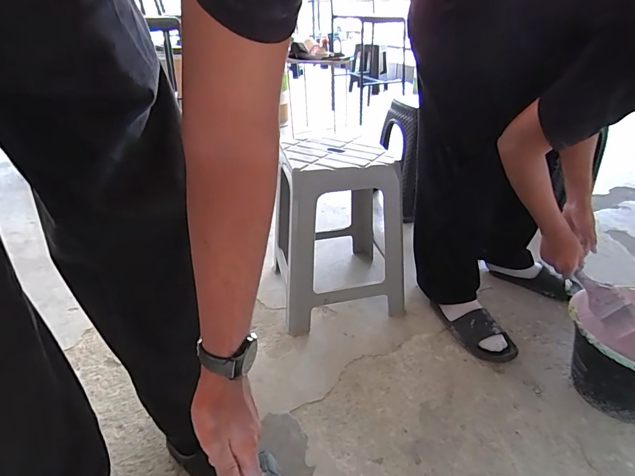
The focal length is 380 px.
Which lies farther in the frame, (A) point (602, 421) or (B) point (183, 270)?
(A) point (602, 421)

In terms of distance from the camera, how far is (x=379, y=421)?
0.834 m

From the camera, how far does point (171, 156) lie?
0.587 meters

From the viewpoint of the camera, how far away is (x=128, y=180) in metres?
0.578

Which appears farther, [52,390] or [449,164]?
[449,164]

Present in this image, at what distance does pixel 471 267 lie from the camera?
1.001 meters

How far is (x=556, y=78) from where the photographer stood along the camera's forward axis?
0.674 metres

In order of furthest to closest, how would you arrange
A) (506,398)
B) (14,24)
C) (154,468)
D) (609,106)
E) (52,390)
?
1. (506,398)
2. (154,468)
3. (609,106)
4. (52,390)
5. (14,24)

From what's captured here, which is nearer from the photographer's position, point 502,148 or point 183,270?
point 183,270

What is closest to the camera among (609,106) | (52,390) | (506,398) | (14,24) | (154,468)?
(14,24)

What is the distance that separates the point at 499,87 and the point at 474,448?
0.773 metres

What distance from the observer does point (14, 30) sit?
365 millimetres

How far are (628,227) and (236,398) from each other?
197.3 cm

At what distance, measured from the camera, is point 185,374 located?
65.3 cm

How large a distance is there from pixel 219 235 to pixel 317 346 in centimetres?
74.4

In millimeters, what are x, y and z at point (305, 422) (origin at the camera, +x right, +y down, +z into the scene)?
(-25, 407, 835)

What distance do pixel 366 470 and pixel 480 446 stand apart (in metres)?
0.255

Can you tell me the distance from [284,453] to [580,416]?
68.4 centimetres

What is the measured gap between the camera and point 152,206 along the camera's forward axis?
0.604 m

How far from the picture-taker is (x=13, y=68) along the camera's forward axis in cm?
37.2

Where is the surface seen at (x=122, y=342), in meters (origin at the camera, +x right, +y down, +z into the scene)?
(-0.317, 0.171, 0.635)

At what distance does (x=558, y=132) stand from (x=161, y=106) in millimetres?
687

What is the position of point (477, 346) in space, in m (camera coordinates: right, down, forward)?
(0.423, 0.286, 0.971)
